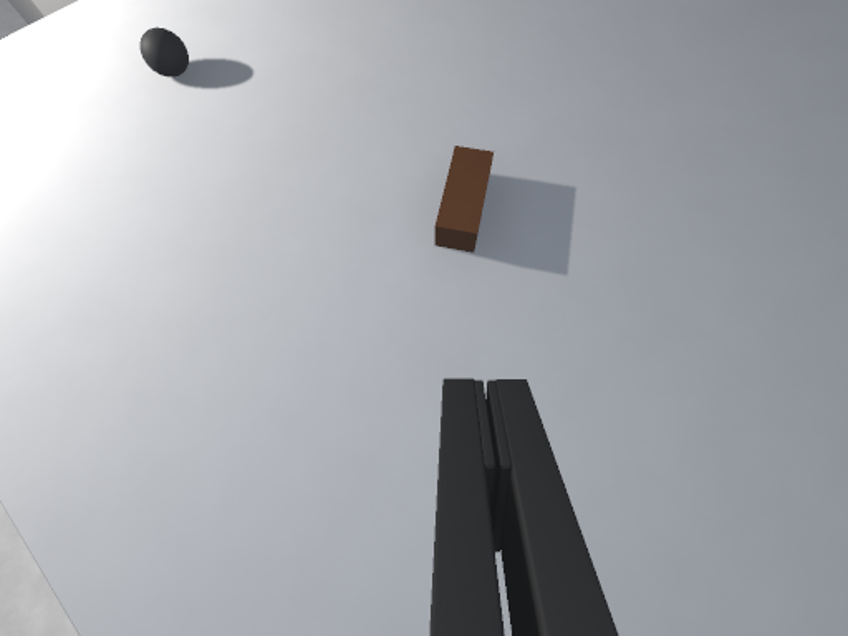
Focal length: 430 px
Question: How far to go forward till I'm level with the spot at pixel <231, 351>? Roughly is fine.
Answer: The along-axis distance from the fingertips to the spot at pixel <231, 351> works out to 7 in.

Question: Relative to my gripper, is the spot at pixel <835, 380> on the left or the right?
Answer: With respect to the fingers, the spot at pixel <835, 380> is located on the right.

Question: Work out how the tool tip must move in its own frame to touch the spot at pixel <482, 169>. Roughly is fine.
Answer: The displacement from the fingertips to the spot at pixel <482, 169> in the end-effector frame is 1 in to the right, 0 in up and 11 in forward.

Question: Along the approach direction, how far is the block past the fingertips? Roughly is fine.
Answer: The block lies ahead of the gripper tips, along the gripper axis, by 10 in.

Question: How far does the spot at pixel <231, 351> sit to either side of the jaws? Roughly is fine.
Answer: Centering the tool tip on the spot at pixel <231, 351> calls for a sideways translation of 6 in to the left.

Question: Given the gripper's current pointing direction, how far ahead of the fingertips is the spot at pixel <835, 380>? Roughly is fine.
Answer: Looking down the gripper's axis, the fingertips are behind the spot at pixel <835, 380> by 7 in.

